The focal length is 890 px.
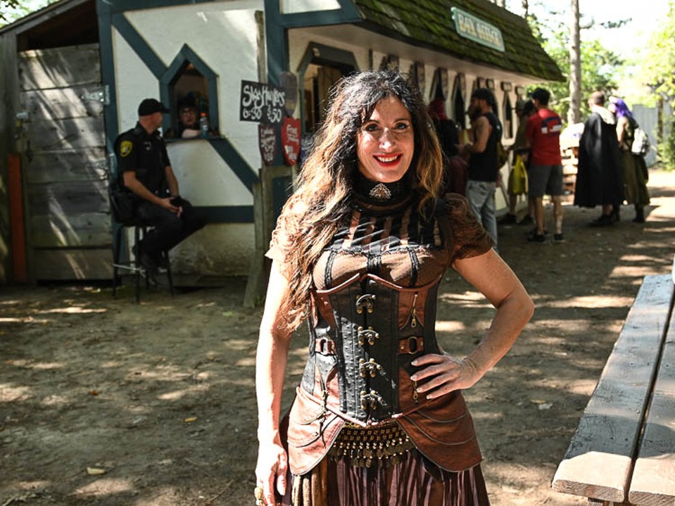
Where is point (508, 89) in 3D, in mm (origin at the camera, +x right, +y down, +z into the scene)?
(3556, -3395, 18541)

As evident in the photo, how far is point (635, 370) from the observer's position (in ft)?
11.6

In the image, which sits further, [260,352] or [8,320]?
[8,320]

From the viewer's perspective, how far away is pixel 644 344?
395 centimetres

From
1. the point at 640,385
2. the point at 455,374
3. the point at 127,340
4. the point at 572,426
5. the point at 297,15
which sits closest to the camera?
the point at 455,374

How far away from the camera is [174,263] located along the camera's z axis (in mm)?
9808

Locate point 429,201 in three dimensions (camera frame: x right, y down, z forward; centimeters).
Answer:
(24, -13, 232)

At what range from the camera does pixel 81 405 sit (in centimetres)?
552

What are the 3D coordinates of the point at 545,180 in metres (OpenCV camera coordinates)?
(2.82, -0.99, 12.13)

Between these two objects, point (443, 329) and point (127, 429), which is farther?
point (443, 329)

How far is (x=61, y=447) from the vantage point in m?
4.77

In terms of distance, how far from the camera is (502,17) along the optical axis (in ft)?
58.4

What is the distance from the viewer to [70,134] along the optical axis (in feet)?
32.4

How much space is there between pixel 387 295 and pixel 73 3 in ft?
28.1

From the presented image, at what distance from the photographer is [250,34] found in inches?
361

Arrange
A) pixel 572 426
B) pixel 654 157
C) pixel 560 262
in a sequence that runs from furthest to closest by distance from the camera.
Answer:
pixel 654 157, pixel 560 262, pixel 572 426

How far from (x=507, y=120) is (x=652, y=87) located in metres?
32.3

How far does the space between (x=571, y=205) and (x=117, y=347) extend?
522 inches

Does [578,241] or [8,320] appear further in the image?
[578,241]

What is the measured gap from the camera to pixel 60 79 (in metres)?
9.89

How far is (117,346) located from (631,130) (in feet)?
31.8

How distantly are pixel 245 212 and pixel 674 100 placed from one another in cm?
3265

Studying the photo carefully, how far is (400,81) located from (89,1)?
8.42 meters
